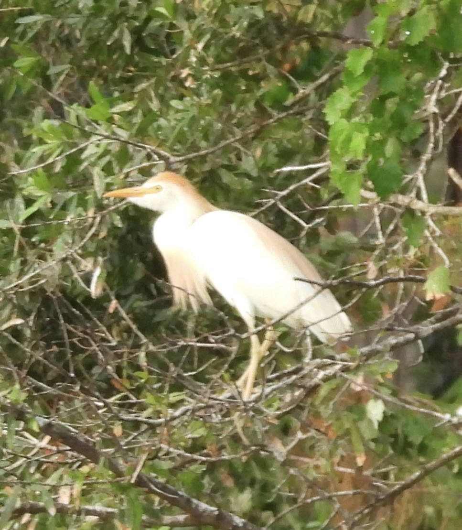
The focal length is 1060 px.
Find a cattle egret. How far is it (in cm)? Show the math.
Location: (235, 265)
Opposite edges: (123, 189), (335, 341)
Span in pixels = sqrt((335 - 123)**2 + (341 - 189)**2) = 261 px
Real span ~ 35.0 cm
Depth = focal length * real span / span in pixels = 1060 * 35.0 / 261 = 142.1 cm
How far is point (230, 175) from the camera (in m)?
1.51
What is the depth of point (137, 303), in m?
1.63
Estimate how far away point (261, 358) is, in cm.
148.3
